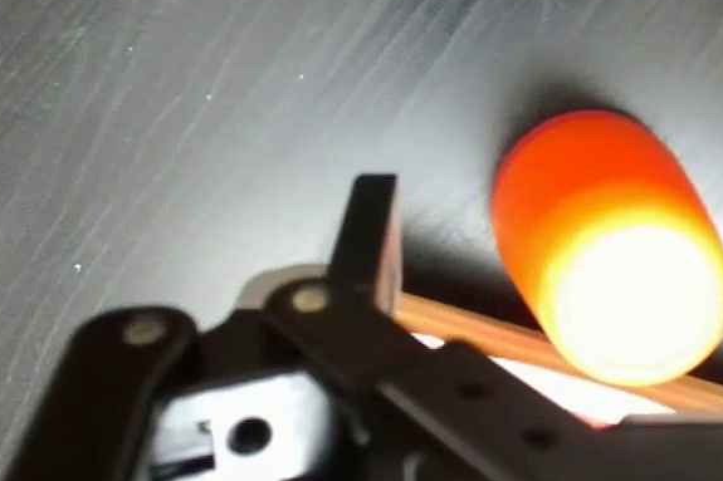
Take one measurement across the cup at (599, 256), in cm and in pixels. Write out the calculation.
Actual span ≈ 6.2 cm
Endpoints: (523, 300), (700, 199)
Span in pixels = √((700 - 523)² + (300 - 199)²) = 204 px
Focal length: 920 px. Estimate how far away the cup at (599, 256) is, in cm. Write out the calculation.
Depth = focal length × actual span / span in pixels = 920 × 6.2 / 204 = 28.0 cm
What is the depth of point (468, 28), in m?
0.358
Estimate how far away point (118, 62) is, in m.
0.356
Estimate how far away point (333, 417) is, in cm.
10.9
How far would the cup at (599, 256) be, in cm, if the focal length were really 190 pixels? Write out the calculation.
Depth = focal length × actual span / span in pixels = 190 × 6.2 / 204 = 5.8 cm
